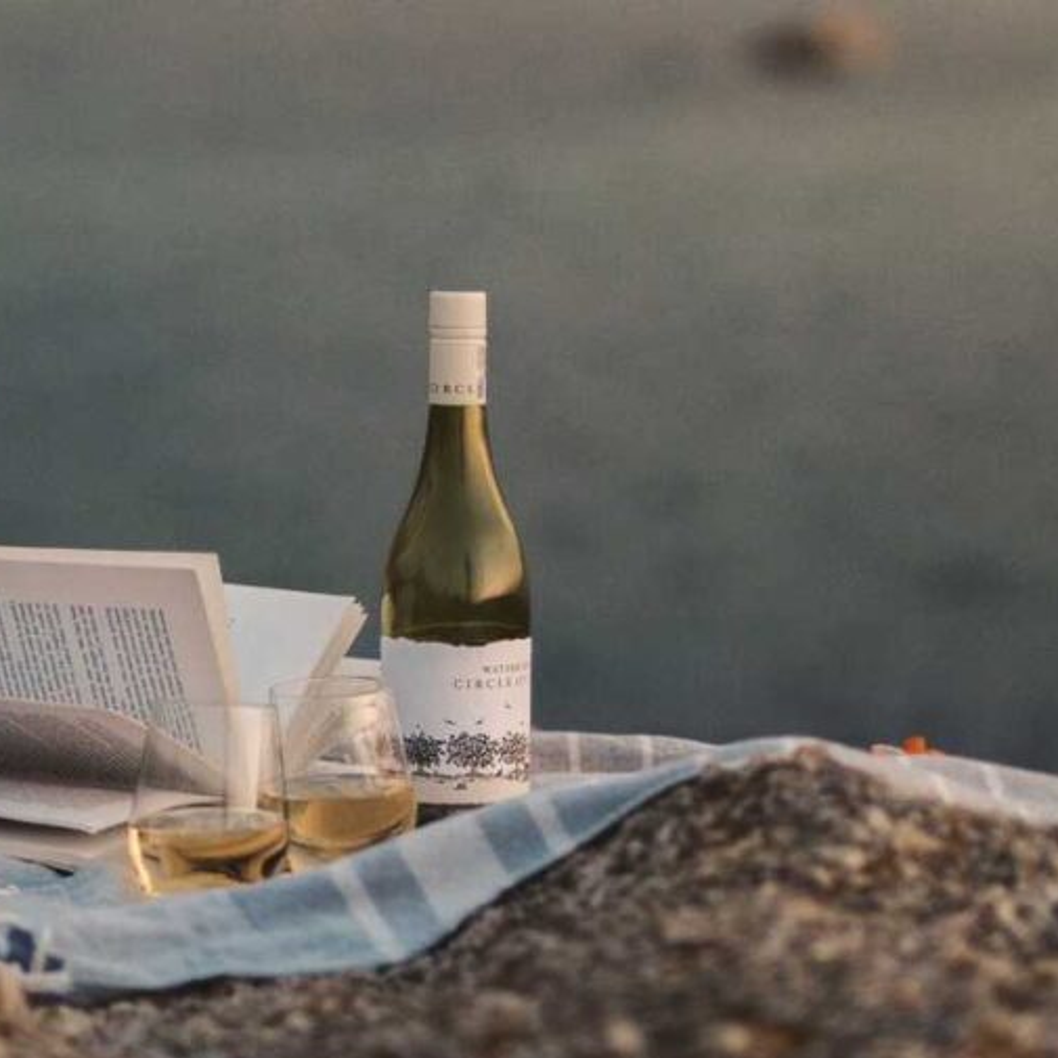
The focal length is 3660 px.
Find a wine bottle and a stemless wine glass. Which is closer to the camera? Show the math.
Wine bottle: pixel (459, 589), depth ≈ 221.2 cm
Stemless wine glass: pixel (206, 799), depth ≈ 194.1 cm
Comparison: 194.1 < 221.2
Answer: stemless wine glass
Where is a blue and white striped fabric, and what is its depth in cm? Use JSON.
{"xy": [290, 908], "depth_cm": 186.9}
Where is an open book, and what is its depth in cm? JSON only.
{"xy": [32, 688], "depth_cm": 222.4}
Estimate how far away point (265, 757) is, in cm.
193.7
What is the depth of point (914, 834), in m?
1.81
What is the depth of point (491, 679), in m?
2.06
